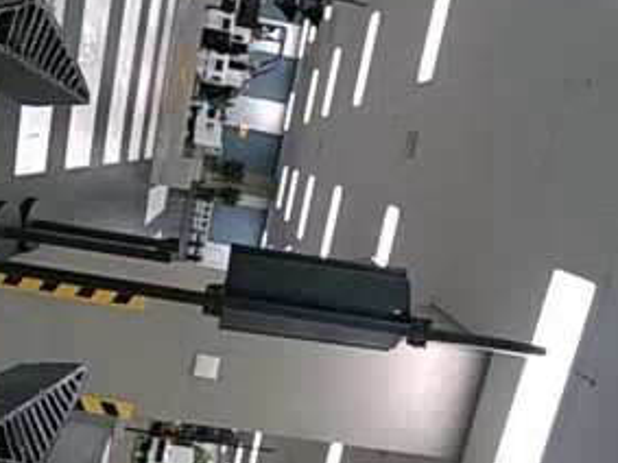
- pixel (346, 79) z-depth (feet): 23
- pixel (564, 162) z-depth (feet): 8
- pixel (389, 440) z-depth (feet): 9
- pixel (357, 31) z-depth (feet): 22
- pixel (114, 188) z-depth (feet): 13
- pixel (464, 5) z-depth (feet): 12
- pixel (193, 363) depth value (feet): 8
